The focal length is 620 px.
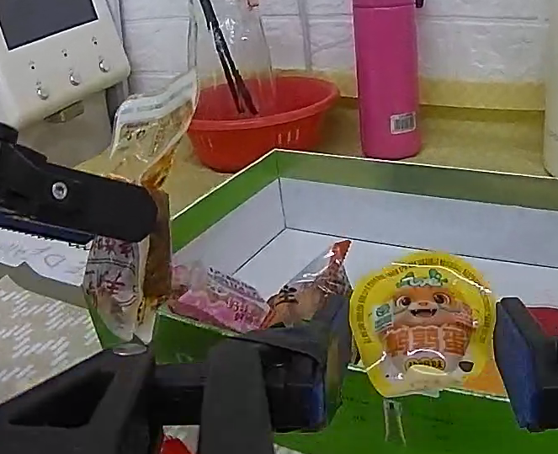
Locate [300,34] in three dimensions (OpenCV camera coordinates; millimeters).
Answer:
(22, -225, 719)

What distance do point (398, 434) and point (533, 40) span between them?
1.593 ft

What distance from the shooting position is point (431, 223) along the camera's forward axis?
0.434m

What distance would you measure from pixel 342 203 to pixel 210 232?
0.105m

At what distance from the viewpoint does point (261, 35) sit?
0.625m

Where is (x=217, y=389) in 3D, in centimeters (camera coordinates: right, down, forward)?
(-0.9, 2.2, 8.4)

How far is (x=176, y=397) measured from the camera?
9.4 cm

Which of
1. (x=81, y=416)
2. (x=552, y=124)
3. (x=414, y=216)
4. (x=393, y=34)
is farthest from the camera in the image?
(x=393, y=34)

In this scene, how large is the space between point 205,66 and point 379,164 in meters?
0.285

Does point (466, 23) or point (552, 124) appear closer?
point (552, 124)

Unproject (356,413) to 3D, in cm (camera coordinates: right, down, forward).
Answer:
(3.0, 7.9, 25.9)

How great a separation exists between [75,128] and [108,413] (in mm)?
804

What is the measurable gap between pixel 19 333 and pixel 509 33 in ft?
1.761

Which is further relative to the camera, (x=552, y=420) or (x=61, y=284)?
(x=61, y=284)

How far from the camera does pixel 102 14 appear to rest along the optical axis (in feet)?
2.635

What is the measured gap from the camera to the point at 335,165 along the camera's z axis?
0.457m

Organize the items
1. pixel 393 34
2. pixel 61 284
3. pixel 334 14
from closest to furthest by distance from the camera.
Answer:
pixel 61 284 → pixel 393 34 → pixel 334 14

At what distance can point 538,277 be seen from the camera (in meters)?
0.394

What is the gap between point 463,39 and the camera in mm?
626

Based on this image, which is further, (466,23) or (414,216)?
(466,23)

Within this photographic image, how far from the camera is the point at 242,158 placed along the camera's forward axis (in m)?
0.621

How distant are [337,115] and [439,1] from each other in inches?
6.90

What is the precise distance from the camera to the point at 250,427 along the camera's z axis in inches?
2.92
